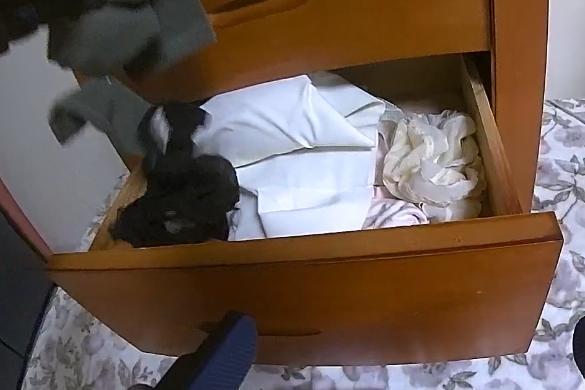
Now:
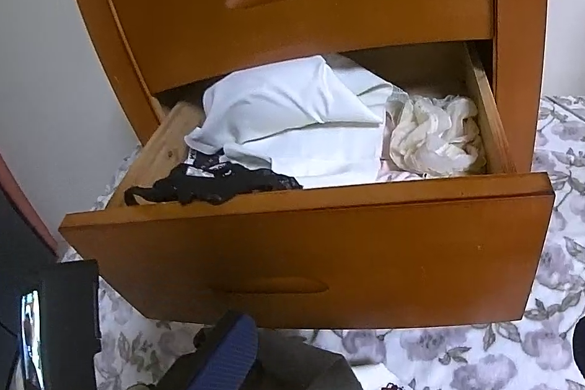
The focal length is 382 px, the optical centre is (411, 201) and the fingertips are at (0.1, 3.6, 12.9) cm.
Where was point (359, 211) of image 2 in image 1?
[352, 262]
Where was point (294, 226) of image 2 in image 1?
[285, 275]
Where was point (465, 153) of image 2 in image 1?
[464, 178]
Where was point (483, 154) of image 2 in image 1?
[483, 178]
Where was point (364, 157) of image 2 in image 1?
[355, 185]
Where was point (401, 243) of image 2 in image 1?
[396, 292]
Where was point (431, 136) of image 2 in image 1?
[426, 162]
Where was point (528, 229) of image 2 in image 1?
[533, 273]
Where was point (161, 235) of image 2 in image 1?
[148, 281]
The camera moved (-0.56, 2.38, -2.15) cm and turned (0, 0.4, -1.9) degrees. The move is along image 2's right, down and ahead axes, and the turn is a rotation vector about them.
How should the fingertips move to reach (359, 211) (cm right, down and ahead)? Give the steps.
Match in image 1: (352, 262)
Lens distortion: small
Corrected for the turn = (352, 262) rotated by (0, -0.4, 1.9) degrees = (347, 260)
Disparity in y = 260 - 211 = 49 px
Pixels from centre = 260 - 201 = 59 px
Depth = (focal length * move down - pixels from centre * move ahead) / disparity = (382 * 2.38 - 59 * (-2.15)) / 49 = (909.16 - (-126.85)) / 49 = 1036.01 / 49 = 21.1 cm
Right of the camera = (x - centre x) * depth / focal length = (359 - 411) * 21.1 / 382 = -2.9 cm
Down from the camera = (y - centre y) * depth / focal length = (211 - 201) * 21.1 / 382 = 0.6 cm
Offset = (right, down, depth) - fingertips = (-2.9, 0.6, 21.1) - (0.1, 3.6, 12.9) = (-3.0, -3.0, 8.2) cm
Between the fingers? no
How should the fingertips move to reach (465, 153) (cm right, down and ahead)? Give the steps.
Match in image 1: (464, 178)
Lens distortion: small
Corrected for the turn = (464, 178) rotated by (0, -0.4, 1.9) degrees = (462, 180)
Disparity in y = 180 - 153 = 27 px
Pixels from centre = 180 - 201 = -21 px
Depth = (focal length * move down - pixels from centre * move ahead) / disparity = (382 * 2.38 - (-21) * (-2.15)) / 27 = (909.16 - 45.15) / 27 = 864.01 / 27 = 32.0 cm
Right of the camera = (x - centre x) * depth / focal length = (465 - 411) * 32.0 / 382 = 4.5 cm
Down from the camera = (y - centre y) * depth / focal length = (153 - 201) * 32.0 / 382 = -4.0 cm
Offset = (right, down, depth) - fingertips = (4.5, -4.0, 32.0) - (0.1, 3.6, 12.9) = (4.4, -7.6, 19.1) cm
Between the fingers? no
